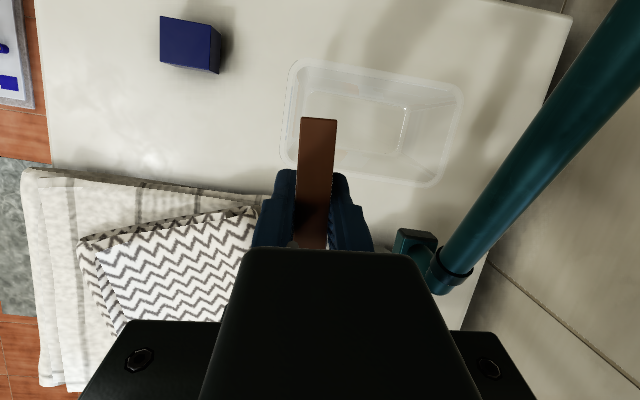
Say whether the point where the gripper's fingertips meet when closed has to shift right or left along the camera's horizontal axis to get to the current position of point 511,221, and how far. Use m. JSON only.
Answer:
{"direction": "right", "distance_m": 0.124}

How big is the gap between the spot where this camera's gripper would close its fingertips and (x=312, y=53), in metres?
0.225

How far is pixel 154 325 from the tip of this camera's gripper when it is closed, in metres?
0.119

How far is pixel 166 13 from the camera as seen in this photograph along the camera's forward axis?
1.017ft

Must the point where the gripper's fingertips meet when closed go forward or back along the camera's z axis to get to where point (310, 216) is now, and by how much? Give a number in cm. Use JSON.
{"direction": "back", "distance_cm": 3.3}

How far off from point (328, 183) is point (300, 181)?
13mm

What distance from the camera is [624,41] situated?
10.6 centimetres

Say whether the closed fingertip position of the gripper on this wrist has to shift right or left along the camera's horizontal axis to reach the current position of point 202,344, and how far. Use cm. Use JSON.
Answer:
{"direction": "left", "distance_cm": 1.8}

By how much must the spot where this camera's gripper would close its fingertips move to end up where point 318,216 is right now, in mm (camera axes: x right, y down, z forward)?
(5, 17, -33)

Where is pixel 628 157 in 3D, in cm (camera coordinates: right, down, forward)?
(30.6, -4.2, 28.2)

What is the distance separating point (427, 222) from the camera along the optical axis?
1.301ft

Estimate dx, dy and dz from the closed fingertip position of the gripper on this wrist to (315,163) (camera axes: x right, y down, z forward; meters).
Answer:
(0.003, -0.007, -0.038)

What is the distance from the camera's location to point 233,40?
0.320 meters

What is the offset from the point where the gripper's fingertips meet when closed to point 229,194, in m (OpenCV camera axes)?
(-0.109, 0.003, 0.190)

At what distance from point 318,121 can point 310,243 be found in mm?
57

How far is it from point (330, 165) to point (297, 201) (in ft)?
0.074

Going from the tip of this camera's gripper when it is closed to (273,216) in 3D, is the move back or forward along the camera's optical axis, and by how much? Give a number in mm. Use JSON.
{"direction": "back", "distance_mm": 52}

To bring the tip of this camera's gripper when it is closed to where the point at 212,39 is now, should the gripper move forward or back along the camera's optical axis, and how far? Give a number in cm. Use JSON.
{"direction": "forward", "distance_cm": 12.5}

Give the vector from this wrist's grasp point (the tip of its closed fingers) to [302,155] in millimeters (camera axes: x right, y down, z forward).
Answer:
(-3, -11, -39)

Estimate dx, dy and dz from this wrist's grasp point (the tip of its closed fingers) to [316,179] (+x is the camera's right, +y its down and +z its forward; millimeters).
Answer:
(4, 0, -37)
